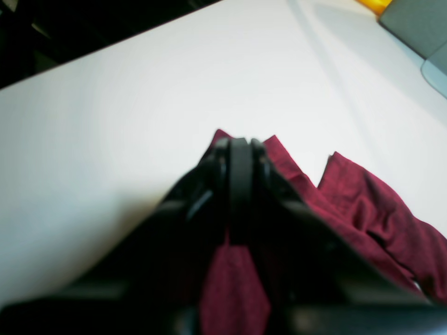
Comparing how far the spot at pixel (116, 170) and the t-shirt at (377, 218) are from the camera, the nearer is the spot at pixel (116, 170).
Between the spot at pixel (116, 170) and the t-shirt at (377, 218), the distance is 221 millimeters.
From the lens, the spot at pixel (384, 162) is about 266 millimeters away.
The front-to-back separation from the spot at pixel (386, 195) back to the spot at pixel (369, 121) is 69 millimeters.
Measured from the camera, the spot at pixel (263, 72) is 282 millimeters away.
